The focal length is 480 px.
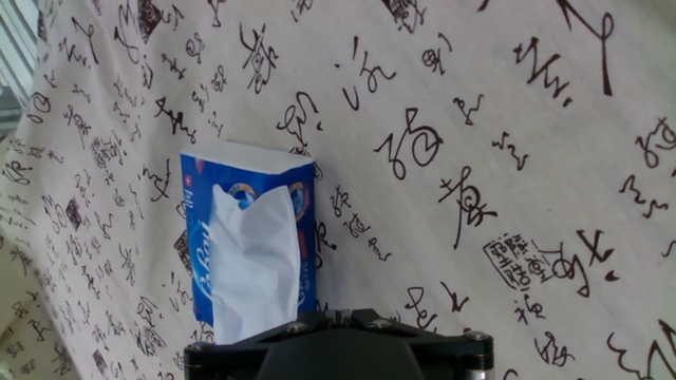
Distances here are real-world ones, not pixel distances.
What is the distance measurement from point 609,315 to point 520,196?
0.072 metres

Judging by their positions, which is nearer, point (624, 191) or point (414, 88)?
point (624, 191)

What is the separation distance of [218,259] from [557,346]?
0.709 ft

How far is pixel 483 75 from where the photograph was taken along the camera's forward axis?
245 mm

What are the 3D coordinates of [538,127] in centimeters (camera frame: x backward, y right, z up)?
(-23.6, 9.7, 3.4)

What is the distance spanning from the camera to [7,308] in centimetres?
68.2

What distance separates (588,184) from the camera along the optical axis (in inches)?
9.00

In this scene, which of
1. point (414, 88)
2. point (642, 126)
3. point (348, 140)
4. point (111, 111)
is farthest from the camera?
point (111, 111)

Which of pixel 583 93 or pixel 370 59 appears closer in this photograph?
pixel 583 93

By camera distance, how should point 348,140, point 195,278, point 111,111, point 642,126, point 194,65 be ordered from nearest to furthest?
point 642,126, point 348,140, point 195,278, point 194,65, point 111,111

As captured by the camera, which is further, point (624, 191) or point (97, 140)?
point (97, 140)

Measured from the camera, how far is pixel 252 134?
1.171ft

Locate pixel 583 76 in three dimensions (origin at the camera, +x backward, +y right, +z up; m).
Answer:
(-0.219, 0.110, 0.055)

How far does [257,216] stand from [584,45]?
0.197 m

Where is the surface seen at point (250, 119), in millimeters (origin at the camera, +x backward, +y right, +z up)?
(-353, -68, 57)

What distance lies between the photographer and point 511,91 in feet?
0.785

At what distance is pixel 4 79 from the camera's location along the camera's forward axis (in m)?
0.599

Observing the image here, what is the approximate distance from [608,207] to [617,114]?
4.4 centimetres

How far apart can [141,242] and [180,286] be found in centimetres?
5.8

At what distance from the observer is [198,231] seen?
1.109 ft

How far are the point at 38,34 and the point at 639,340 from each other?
0.597 metres

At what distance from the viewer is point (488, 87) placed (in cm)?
24.5

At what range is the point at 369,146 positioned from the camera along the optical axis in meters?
0.297
